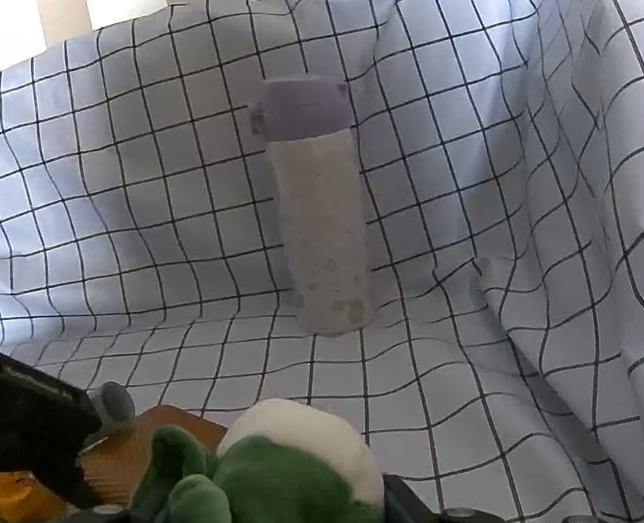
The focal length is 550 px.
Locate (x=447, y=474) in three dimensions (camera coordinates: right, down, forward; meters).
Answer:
(0.062, 0.101, 0.252)

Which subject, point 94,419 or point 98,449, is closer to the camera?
point 94,419

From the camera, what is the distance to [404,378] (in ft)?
1.084

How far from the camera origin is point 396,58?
41.0 centimetres

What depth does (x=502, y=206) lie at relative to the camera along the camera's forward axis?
418 mm

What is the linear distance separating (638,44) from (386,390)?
0.786ft

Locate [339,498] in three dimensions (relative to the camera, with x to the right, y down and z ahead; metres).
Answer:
(0.004, 0.047, 0.105)

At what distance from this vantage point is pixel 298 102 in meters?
0.354

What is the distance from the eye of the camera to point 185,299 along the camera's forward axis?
0.482 meters

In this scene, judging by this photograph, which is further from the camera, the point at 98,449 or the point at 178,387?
the point at 178,387

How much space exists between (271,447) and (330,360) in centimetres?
25.9

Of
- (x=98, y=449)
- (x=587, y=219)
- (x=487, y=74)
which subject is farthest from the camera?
(x=487, y=74)

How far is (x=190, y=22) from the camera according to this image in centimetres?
42.8

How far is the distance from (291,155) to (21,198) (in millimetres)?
260

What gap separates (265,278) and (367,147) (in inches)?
5.38

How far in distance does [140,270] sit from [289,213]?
0.168m

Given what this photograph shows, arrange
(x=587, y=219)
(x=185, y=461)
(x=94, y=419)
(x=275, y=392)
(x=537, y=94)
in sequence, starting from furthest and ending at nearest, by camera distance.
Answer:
(x=537, y=94)
(x=275, y=392)
(x=587, y=219)
(x=94, y=419)
(x=185, y=461)

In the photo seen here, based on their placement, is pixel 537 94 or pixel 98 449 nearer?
pixel 98 449

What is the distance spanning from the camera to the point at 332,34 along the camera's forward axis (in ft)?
1.387

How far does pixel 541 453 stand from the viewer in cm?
22.9

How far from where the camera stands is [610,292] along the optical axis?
275 millimetres

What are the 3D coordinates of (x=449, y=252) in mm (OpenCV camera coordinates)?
(100, -9, 436)

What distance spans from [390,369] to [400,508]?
0.244m
